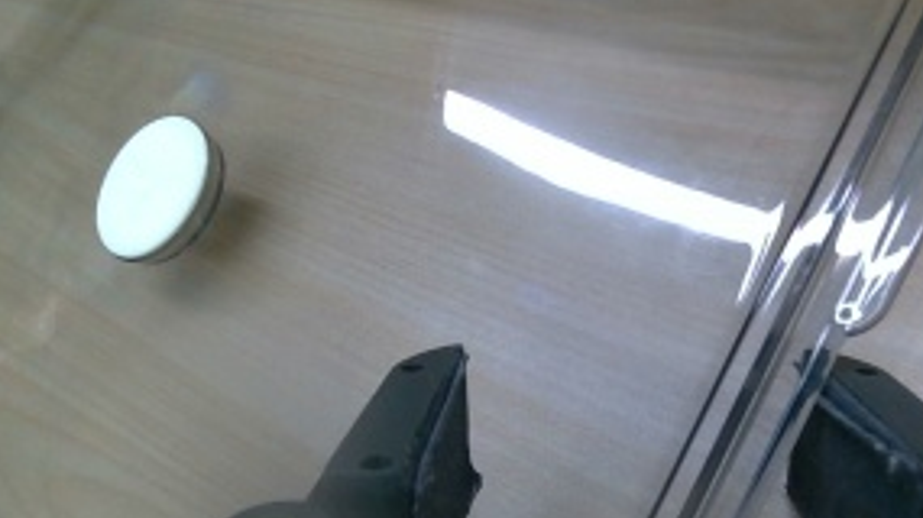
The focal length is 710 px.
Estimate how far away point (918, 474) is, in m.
0.067
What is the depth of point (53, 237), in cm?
20.2
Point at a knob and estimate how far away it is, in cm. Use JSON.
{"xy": [160, 192], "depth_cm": 16.4}
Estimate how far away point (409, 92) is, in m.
0.174
